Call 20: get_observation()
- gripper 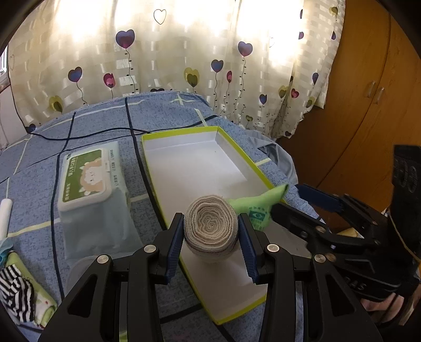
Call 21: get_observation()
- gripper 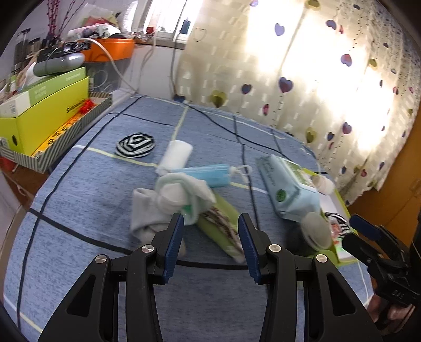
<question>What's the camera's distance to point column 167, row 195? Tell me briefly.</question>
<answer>About 157 mm.</answer>
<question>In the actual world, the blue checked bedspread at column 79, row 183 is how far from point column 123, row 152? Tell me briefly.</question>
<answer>Close to 97 mm.</answer>
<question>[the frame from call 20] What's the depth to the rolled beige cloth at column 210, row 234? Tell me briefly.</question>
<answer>105 mm or so.</answer>
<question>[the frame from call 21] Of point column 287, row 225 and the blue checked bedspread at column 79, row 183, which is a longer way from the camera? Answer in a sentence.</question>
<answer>That would be point column 287, row 225.</answer>
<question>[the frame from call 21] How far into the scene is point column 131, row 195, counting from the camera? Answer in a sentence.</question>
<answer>Its depth is about 214 mm.</answer>
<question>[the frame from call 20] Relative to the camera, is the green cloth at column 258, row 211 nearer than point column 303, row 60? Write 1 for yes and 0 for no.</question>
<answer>1</answer>
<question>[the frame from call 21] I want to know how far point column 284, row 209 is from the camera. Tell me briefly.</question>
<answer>Around 264 mm.</answer>
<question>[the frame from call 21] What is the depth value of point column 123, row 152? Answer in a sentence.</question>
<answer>Its depth is about 253 mm.</answer>
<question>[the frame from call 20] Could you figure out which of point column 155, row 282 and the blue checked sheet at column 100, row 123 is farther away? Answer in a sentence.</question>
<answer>That's the blue checked sheet at column 100, row 123.</answer>
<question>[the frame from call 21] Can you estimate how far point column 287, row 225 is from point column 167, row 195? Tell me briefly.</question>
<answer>Straight line: 231 mm.</answer>
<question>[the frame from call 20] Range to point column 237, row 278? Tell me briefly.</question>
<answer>Depth: 157 mm.</answer>
